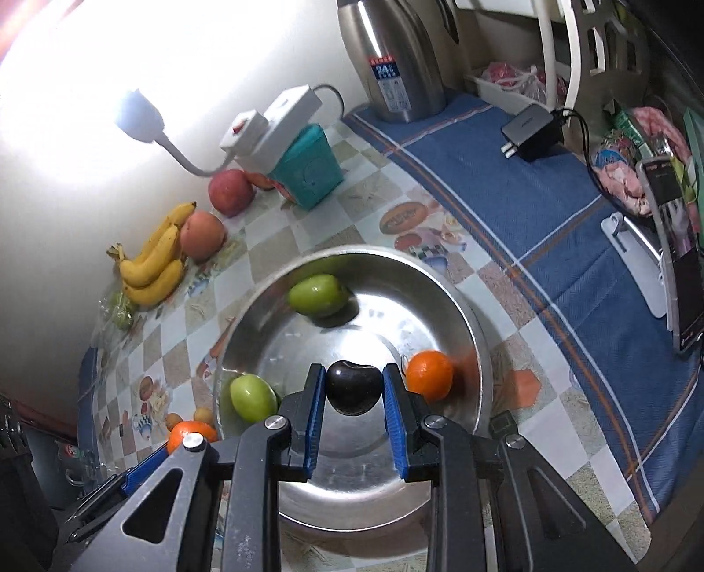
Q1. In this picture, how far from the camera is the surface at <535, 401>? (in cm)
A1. ~15.0cm.

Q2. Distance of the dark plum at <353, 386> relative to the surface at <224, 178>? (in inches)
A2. ~15.2in.

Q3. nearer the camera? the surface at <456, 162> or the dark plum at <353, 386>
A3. The dark plum at <353, 386>.

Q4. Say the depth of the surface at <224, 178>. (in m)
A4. ~0.352m.

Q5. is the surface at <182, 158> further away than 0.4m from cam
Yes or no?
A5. No.

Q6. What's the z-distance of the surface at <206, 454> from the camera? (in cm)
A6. ~6.3cm.

